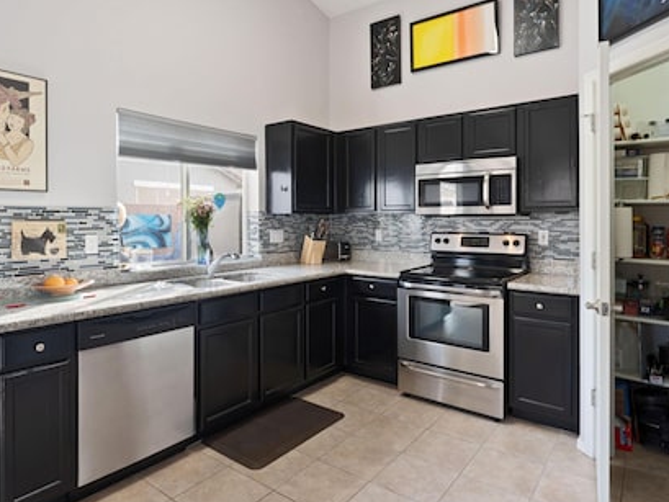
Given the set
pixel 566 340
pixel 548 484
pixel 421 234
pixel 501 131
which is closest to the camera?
pixel 548 484

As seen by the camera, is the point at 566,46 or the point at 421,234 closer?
the point at 566,46

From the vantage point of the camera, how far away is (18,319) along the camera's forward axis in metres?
1.88

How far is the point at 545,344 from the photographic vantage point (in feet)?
9.29

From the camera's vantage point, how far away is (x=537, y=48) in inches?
129

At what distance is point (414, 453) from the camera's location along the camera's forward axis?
8.63 ft

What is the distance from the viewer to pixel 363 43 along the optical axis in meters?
4.27

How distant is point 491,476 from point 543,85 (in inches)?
110

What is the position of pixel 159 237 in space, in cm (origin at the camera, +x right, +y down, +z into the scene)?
(-131, -11, 320)

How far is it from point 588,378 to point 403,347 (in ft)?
4.08

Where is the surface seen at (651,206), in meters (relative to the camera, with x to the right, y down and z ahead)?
(2.14, -0.31, 2.89)

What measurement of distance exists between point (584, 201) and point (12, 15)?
11.3 ft

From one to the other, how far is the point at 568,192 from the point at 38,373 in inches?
130

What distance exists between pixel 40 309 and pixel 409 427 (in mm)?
2265

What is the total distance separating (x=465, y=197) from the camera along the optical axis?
344 centimetres

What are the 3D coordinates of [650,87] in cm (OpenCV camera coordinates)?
(219, -114, 290)

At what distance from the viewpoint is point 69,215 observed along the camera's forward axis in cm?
261

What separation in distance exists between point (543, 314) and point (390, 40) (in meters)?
2.89

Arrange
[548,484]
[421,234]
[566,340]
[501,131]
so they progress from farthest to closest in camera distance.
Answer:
[421,234]
[501,131]
[566,340]
[548,484]

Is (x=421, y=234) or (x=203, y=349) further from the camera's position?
(x=421, y=234)

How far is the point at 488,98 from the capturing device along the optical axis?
3569mm

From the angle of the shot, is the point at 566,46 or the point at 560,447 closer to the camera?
the point at 560,447

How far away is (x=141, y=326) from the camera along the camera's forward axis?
232 centimetres
